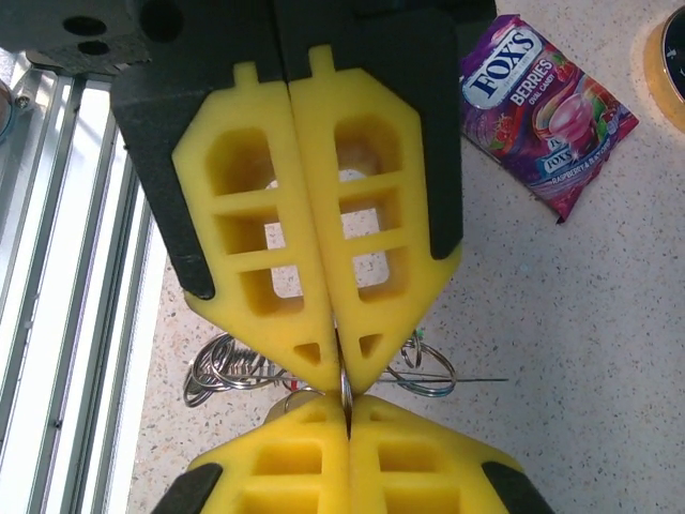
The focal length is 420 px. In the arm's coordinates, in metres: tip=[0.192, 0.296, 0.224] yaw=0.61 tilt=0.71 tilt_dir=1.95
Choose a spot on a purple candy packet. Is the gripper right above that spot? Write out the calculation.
Purple candy packet: at (548, 122)
Spot straight below the gripper: (290, 378)
Gap right in the image ≈ 0.204 m
Gap up in the image ≈ 0.203 m
Image right, in the arm's axes = (cos(yaw), sin(yaw)) = (cos(0.61), sin(0.61)) = (0.820, 0.573)
Image up, in the arm's axes = (-sin(yaw), cos(yaw)) = (-0.573, 0.820)
Move = gap right · image right + gap up · image up = 0.204 · (0.820, 0.573) + 0.203 · (-0.573, 0.820) = (0.051, 0.283) m
Target = tip + move = (0.192, 0.296) + (0.051, 0.283) = (0.243, 0.579) m
Length of the move = √(0.051² + 0.283²) = 0.288 m
Lined up (within 0.02 m)? 0.288 ≥ 0.02, so no
